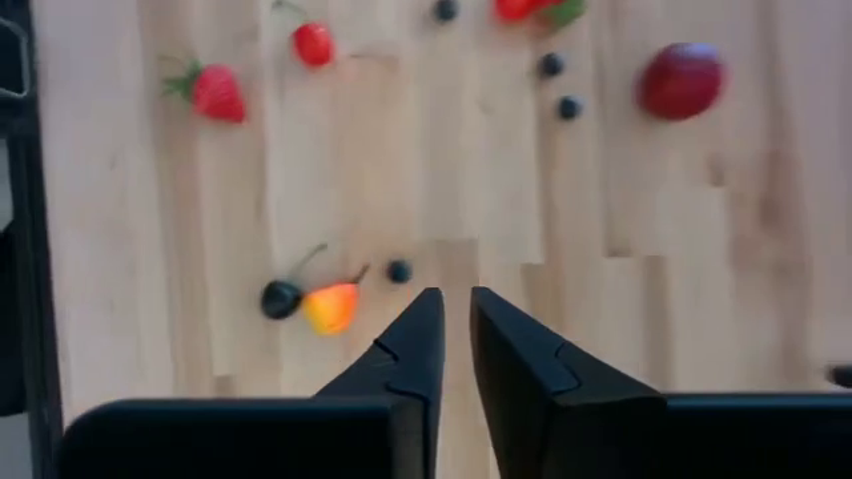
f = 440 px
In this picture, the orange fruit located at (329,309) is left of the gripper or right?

left

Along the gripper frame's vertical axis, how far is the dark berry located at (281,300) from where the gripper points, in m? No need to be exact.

down 0.07 m

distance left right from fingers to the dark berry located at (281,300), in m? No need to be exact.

left 0.10 m

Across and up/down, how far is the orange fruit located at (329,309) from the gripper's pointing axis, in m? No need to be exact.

left 0.07 m, then down 0.07 m

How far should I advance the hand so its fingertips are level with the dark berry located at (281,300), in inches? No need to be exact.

5 in

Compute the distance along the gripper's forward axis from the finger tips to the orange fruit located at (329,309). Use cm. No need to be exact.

13 cm

